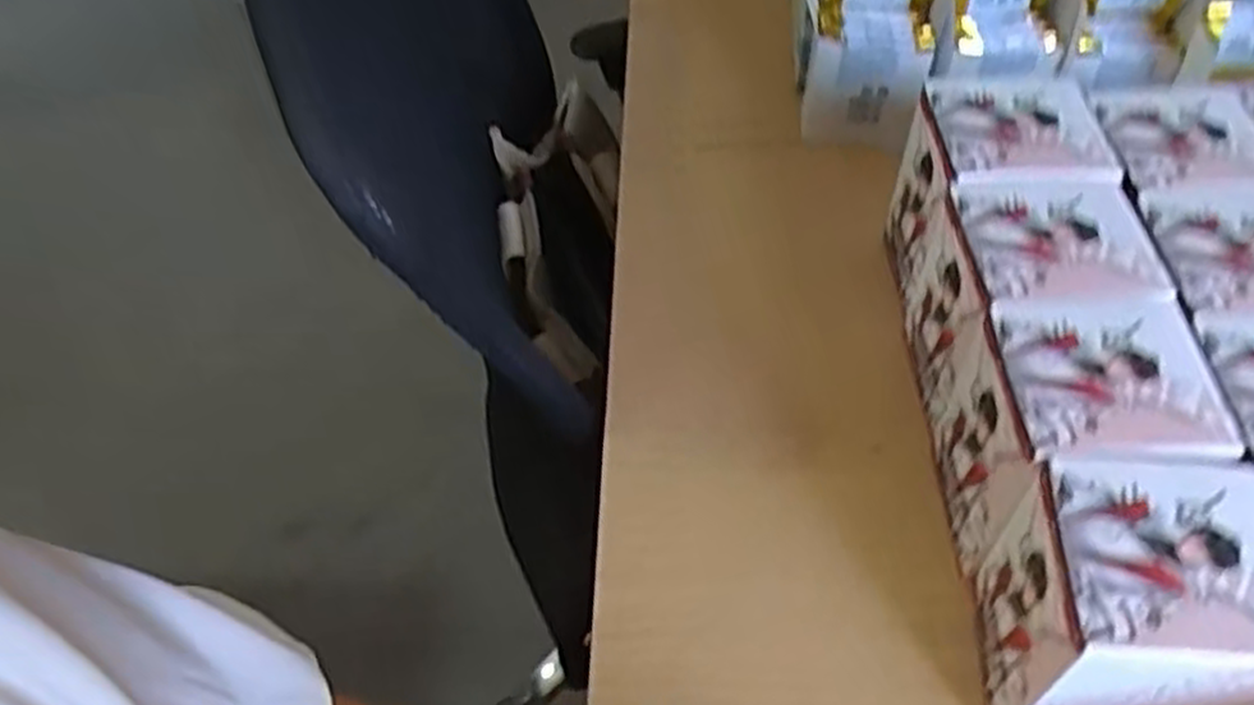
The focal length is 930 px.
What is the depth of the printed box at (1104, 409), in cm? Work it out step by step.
Edges: (936, 467), (1203, 353)
Actual size ≈ 13.4 cm
Size in the image = sqrt((1203 - 936)^2 + (467 - 353)^2) = 290 px
Distance = focal length * actual size / size in the image = 930 * 13.4 / 290 = 43.0 cm
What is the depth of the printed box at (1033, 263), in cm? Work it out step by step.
Edges: (904, 326), (1137, 214)
Actual size ≈ 12.9 cm
Size in the image = sqrt((1137 - 904)^2 + (326 - 214)^2) = 259 px
Distance = focal length * actual size / size in the image = 930 * 12.9 / 259 = 46.3 cm
